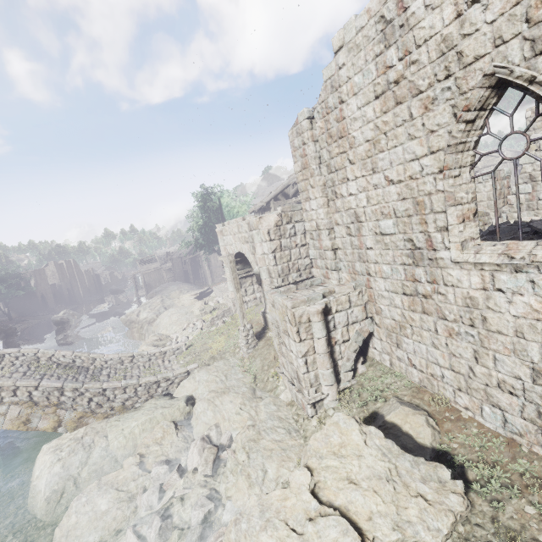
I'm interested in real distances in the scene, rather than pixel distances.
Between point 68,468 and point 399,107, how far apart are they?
15187 millimetres

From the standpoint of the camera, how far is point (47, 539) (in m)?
7.97

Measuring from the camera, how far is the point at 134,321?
88.6 ft

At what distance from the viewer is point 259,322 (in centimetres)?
1578

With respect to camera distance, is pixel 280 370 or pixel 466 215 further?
pixel 280 370

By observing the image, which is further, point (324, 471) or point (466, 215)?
point (466, 215)

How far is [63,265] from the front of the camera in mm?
77562

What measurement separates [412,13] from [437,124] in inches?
88.0

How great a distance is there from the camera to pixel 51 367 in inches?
526

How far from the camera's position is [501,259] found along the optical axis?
5.05 metres

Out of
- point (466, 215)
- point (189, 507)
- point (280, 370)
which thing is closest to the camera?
point (466, 215)

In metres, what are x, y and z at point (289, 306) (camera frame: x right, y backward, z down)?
(0.53, -7.82, 1.04)

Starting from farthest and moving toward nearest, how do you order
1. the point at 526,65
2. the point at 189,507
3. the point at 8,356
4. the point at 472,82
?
the point at 8,356
the point at 189,507
the point at 472,82
the point at 526,65

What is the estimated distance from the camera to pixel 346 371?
8461 mm

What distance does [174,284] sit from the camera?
43.7 meters

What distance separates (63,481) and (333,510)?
403 inches

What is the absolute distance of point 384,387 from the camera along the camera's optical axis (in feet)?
25.9

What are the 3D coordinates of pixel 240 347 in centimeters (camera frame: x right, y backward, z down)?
(-150, -1349, 382)

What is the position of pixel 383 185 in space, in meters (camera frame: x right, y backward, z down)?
(2.92, -7.05, -2.24)

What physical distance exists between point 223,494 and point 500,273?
27.3 feet

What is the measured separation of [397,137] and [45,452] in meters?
15.9

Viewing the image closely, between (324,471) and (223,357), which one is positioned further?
(223,357)

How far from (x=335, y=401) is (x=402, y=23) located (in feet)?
31.2
